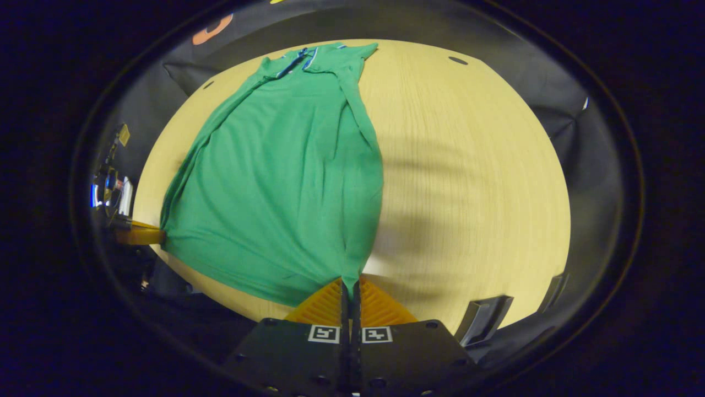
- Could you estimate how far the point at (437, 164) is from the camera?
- Approximately 15.9cm.
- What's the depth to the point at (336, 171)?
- Approximately 16.3cm.
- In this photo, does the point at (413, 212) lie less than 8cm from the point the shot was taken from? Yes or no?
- No.
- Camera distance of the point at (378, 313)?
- Approximately 8.6cm.
